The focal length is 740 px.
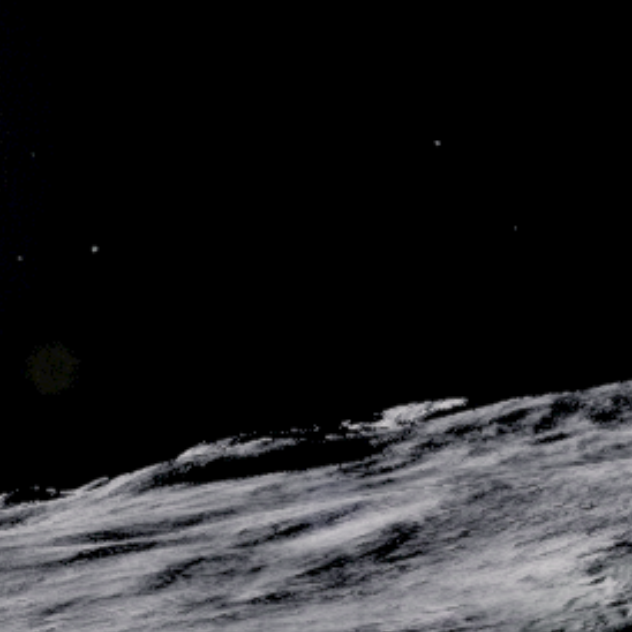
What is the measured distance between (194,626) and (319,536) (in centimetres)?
3440

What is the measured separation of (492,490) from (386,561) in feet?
96.4

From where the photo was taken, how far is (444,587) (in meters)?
44.6

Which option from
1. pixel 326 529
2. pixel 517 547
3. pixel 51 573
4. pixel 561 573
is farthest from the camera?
pixel 326 529

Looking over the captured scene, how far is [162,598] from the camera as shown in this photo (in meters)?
47.9

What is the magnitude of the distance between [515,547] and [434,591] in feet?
41.8

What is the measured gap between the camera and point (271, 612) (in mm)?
40774

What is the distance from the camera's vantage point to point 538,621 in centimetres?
3479

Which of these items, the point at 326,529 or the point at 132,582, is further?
the point at 326,529

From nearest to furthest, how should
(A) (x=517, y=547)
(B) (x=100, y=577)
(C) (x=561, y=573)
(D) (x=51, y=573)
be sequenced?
(C) (x=561, y=573) → (A) (x=517, y=547) → (B) (x=100, y=577) → (D) (x=51, y=573)

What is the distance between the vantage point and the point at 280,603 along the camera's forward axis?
143 feet

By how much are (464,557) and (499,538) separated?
5.32 metres

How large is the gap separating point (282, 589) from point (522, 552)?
1670cm

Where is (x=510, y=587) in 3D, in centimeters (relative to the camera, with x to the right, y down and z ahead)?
(1074, 1578, 4259)

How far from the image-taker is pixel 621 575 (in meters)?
42.1

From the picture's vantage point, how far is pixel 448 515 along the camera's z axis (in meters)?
69.0

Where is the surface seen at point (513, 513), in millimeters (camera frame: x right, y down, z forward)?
(16333, 17635, 65432)

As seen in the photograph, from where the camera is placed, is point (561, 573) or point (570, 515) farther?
point (570, 515)

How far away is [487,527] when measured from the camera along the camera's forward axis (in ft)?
202

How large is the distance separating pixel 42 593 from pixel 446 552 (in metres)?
32.0

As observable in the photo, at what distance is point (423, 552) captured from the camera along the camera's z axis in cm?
5645

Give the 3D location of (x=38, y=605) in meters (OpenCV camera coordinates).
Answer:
(-20.62, 21.91, 49.81)
